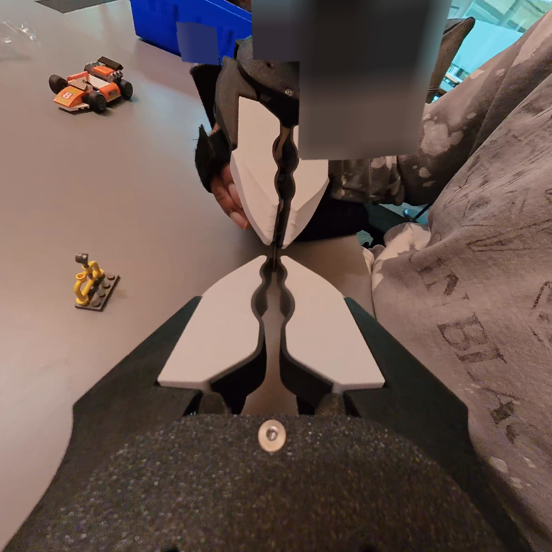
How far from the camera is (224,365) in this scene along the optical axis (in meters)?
0.067

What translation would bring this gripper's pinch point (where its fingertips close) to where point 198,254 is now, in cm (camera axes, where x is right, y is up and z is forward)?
(-7.4, 1.2, 8.3)

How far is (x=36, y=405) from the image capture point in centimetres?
13.0

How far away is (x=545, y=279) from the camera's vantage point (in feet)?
0.484

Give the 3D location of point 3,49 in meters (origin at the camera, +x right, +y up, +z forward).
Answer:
(-0.366, 0.305, 0.312)

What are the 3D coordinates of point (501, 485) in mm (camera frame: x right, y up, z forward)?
(145, -135, 149)

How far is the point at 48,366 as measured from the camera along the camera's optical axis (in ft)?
0.466

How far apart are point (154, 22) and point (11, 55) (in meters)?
0.326

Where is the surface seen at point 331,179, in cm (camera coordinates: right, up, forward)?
(8.2, 14.2, 34.2)

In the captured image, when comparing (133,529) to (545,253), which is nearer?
(133,529)

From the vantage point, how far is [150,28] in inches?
19.94

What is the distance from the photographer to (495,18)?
4027 millimetres

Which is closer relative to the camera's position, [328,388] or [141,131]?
[328,388]

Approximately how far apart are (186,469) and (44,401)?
15.0 cm

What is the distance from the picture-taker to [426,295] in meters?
0.215

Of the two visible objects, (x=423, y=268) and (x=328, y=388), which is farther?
(x=423, y=268)

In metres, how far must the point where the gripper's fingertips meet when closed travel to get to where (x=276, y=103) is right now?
0.107

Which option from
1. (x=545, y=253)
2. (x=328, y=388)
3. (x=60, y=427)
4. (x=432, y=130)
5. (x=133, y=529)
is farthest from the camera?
(x=432, y=130)

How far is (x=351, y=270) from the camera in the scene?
287 millimetres

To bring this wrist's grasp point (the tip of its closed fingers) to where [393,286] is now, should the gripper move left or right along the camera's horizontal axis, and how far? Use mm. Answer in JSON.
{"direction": "right", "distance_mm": 129}

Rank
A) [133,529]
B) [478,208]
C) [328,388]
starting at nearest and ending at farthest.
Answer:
[133,529], [328,388], [478,208]

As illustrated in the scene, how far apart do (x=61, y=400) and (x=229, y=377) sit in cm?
13.9

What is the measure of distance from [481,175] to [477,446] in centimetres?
22.2

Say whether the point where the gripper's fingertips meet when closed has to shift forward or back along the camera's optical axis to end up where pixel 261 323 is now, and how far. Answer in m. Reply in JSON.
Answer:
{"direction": "back", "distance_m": 0.061}

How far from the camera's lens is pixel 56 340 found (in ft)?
0.494

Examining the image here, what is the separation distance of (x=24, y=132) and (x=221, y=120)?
0.858 feet

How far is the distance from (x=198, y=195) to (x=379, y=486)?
11.39 inches
